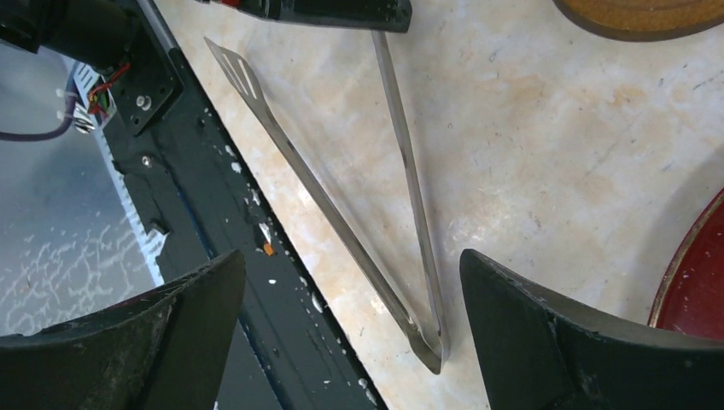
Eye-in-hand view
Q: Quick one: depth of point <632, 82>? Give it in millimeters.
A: Estimated at 185 mm.
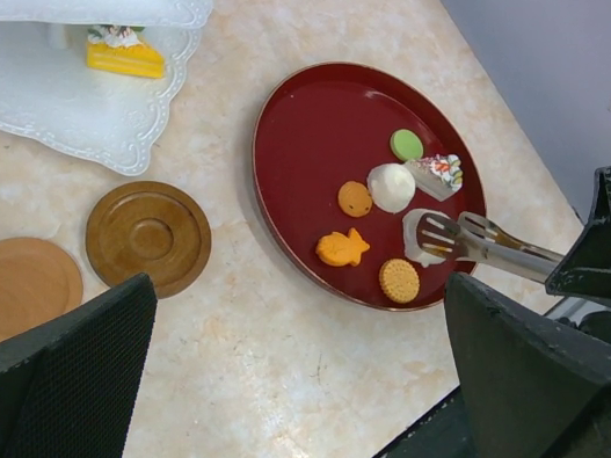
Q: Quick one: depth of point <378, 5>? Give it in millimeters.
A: Estimated at 709 mm.
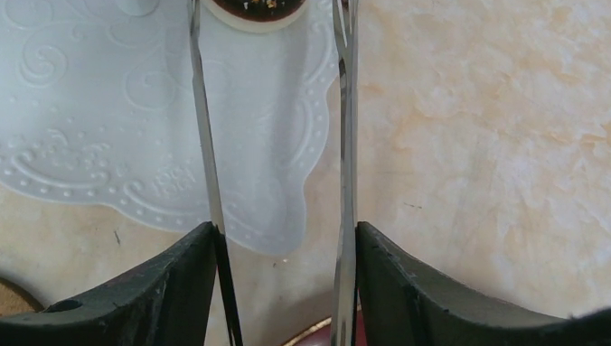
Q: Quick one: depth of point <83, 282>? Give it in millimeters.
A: Estimated at 189 mm.
